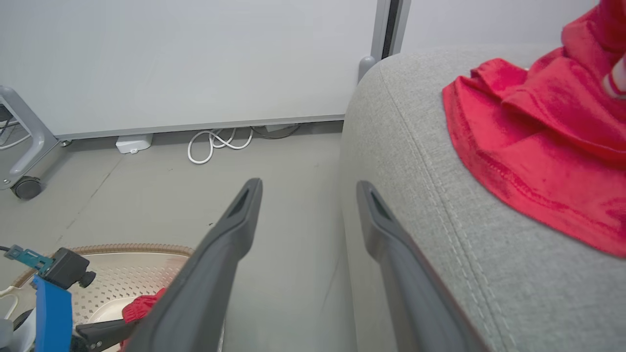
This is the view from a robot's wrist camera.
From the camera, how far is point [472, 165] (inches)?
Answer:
6.1 inches
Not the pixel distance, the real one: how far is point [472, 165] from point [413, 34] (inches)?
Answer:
20.9 inches
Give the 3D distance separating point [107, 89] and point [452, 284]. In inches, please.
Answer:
32.1 inches
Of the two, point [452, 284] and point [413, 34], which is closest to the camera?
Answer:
Point [452, 284]
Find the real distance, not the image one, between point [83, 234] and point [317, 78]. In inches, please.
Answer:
26.5 inches
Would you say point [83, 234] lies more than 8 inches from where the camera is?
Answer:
Yes
